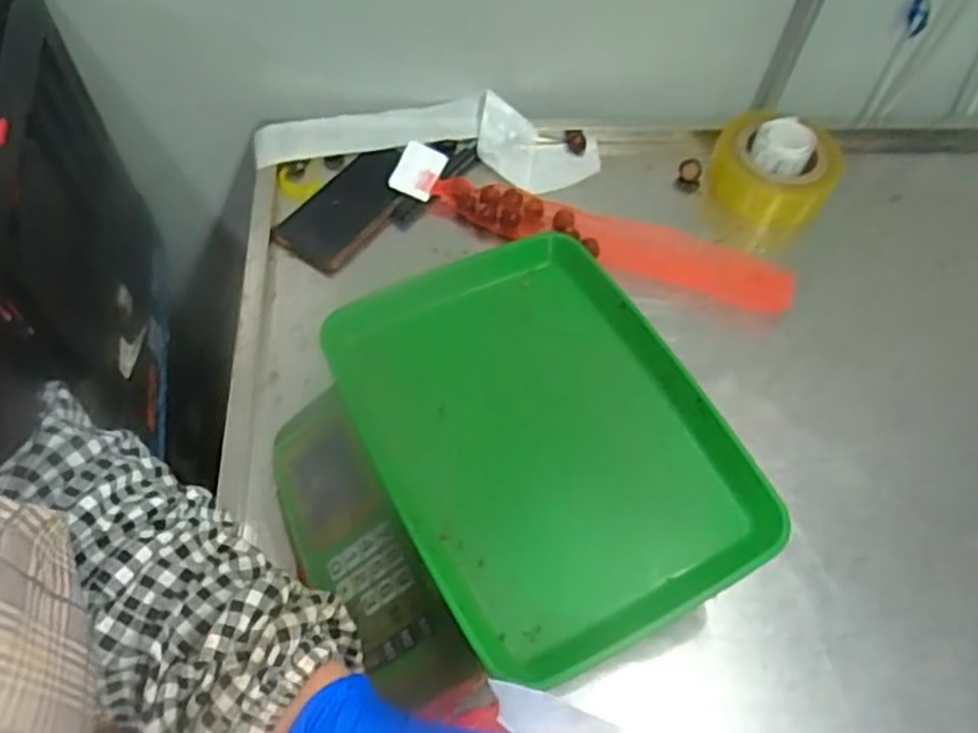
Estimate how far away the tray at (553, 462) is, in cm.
52.5
